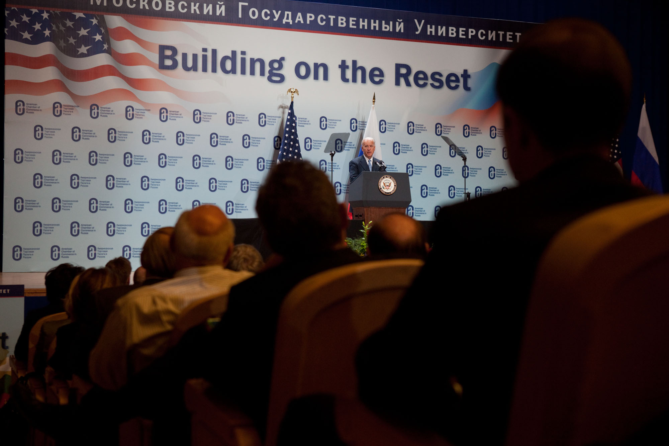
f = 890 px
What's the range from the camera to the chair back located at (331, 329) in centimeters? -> 286
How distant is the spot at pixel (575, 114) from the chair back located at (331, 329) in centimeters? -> 102
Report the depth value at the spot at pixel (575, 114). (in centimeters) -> 271
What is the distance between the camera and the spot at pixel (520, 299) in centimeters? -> 259
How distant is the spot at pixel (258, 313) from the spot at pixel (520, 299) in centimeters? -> 92
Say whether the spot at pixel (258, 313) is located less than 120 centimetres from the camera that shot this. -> no
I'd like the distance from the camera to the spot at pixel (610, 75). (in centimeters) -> 268
